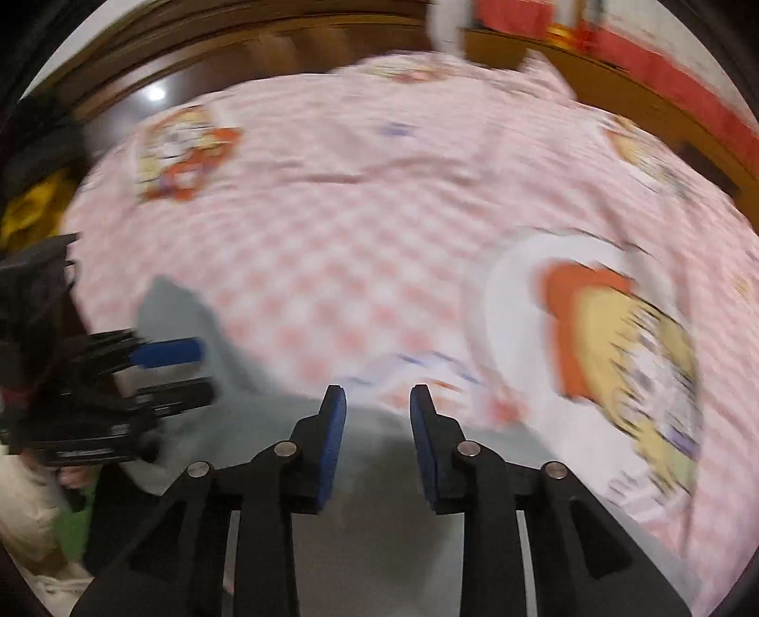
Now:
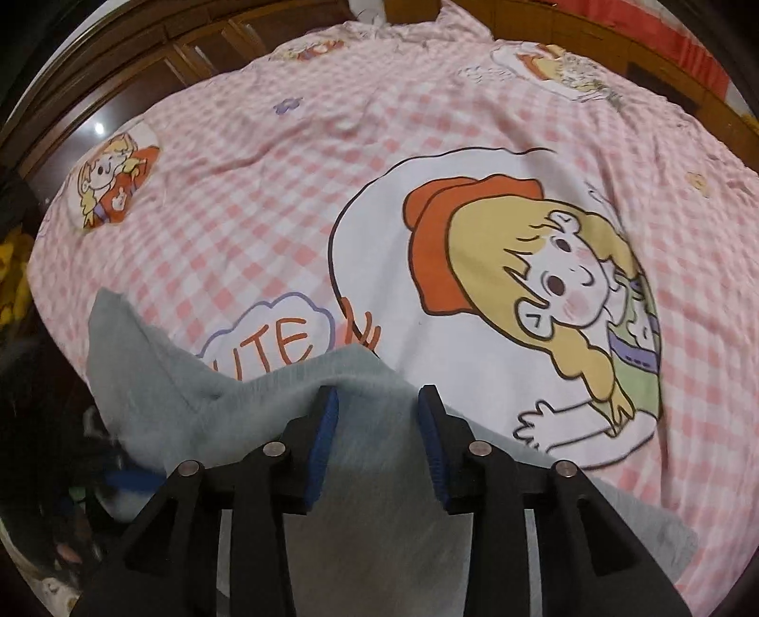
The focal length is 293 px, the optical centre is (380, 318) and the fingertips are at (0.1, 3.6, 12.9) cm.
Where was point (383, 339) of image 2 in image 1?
[529, 416]
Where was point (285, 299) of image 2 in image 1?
[428, 358]
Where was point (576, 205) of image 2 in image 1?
[660, 309]
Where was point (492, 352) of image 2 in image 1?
[600, 434]
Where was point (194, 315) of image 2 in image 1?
[308, 349]
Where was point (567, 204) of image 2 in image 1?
[654, 307]
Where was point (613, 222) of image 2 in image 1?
[684, 327]
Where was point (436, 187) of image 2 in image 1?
[561, 269]
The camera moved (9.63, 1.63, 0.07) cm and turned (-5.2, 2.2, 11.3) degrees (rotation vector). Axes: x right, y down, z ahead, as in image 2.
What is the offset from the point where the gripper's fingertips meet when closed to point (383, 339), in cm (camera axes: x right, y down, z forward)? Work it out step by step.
Match in image 1: (529, 416)
Lens distortion: too large to triangulate
Estimated depth: about 17.7 cm
Right of the camera = (x - centre x) * depth / focal length = (383 - 380) * 17.7 / 293 = 0.2 cm
Down from the camera = (y - centre y) * depth / focal length = (339 - 318) * 17.7 / 293 = 1.3 cm
Offset = (right, down, depth) - fingertips = (0.2, 1.3, 17.7) - (0.1, 3.6, 12.9) = (0.1, -2.3, 4.8) cm
Between the fingers? no
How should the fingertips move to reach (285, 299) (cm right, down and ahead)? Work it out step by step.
Match in image 1: (428, 358)
Lens distortion: small
Without the rotation = (428, 358) rotated by (5.2, -2.2, -11.3) degrees = (421, 322)
Shift in x = 421 - 285 = 136 px
Pixels from centre = 421 - 380 = 41 px
Depth = (focal length * move right - pixels from centre * move ahead) / shift = (293 * 9.63 - 41 * 0.07) / 136 = (2821.59 - 2.87) / 136 = 2818.72 / 136 = 20.7 cm
Right of the camera: about -7.0 cm
Down from the camera: about -1.4 cm
Offset = (right, down, depth) - fingertips = (-7.0, -1.4, 20.7) - (0.1, 3.6, 12.9) = (-7.1, -5.0, 7.8) cm
Between the fingers? no
